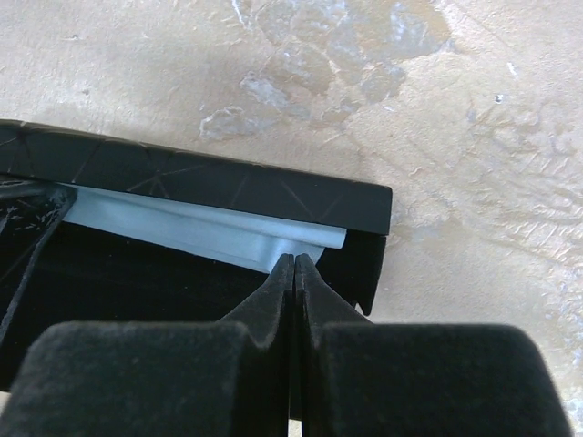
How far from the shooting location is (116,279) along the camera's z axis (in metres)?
0.159

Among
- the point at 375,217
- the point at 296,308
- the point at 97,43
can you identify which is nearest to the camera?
the point at 296,308

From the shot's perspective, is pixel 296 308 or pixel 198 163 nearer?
pixel 296 308

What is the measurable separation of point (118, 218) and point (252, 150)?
0.067 meters

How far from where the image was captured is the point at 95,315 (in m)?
0.158

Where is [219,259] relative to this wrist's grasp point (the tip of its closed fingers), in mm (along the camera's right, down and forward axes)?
(-34, 1, 13)

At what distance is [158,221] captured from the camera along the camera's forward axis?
0.159 meters

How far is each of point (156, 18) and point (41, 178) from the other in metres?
0.081

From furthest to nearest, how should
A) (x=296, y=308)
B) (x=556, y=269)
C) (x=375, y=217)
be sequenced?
(x=556, y=269), (x=375, y=217), (x=296, y=308)

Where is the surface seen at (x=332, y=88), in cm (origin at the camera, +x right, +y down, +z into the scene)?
(1.5, -5.9, 15.6)

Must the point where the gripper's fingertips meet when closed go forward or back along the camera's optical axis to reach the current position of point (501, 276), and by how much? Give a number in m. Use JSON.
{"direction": "forward", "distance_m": 0.023}

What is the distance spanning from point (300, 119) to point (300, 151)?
0.014 meters

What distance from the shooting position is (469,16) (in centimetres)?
15.1

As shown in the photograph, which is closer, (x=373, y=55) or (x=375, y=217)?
(x=375, y=217)

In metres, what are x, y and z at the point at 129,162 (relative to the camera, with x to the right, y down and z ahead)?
(-0.062, -0.023, 0.132)

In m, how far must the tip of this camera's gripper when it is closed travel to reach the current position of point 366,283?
0.033

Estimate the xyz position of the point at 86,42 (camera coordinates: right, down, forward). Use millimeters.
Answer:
(-90, -77, 151)

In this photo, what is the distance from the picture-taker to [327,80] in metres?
0.155

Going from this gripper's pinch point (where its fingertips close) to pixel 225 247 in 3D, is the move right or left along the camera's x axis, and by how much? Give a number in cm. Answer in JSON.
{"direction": "left", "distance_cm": 3.1}

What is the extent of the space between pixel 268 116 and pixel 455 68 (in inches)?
3.33

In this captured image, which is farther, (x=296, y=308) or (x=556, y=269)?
(x=556, y=269)

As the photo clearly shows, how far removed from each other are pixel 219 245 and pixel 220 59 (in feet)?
0.264

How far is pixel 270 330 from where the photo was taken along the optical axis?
0.073 metres

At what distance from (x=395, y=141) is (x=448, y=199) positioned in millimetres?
37

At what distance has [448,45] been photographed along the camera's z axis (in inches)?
6.01

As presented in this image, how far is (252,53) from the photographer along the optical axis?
0.152m

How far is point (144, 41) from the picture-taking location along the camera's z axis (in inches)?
5.95
